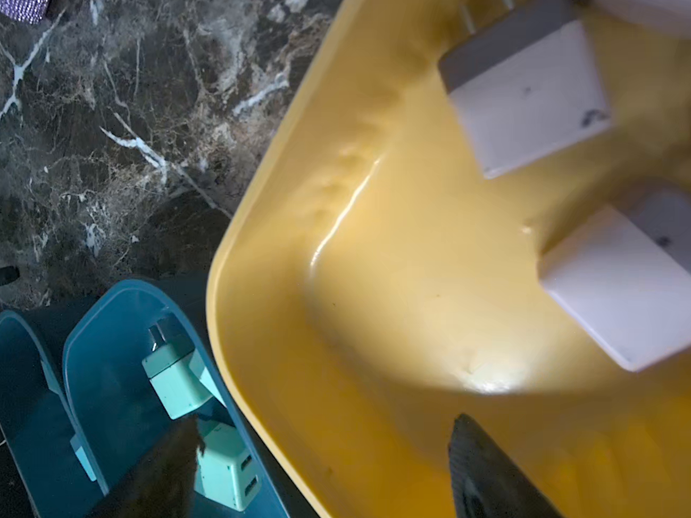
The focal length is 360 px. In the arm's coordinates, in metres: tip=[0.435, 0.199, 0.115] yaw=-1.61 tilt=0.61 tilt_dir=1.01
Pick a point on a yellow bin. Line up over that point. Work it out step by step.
Yellow bin: pixel (391, 262)
Spot straight below the gripper: (421, 307)
Error right in the picture ≈ -0.016 m
Error up in the picture ≈ 0.019 m
Picture right, in the arm's axes = (cos(yaw), sin(yaw)) = (cos(-1.61), sin(-1.61)) = (-0.039, -0.999)
Picture up, in the arm's axes = (-sin(yaw), cos(yaw)) = (0.999, -0.039)
Move = error right × picture right + error up × picture up = -0.016 × (-0.039, -0.999) + 0.019 × (0.999, -0.039) = (0.020, 0.015) m
Goal = tip + move = (0.435, 0.199) + (0.020, 0.015) = (0.455, 0.214) m
Distance to move = √(0.020² + 0.015²) = 0.025 m
Lined up before moving (within 0.02 m)? 0.025 ≥ 0.02, so no
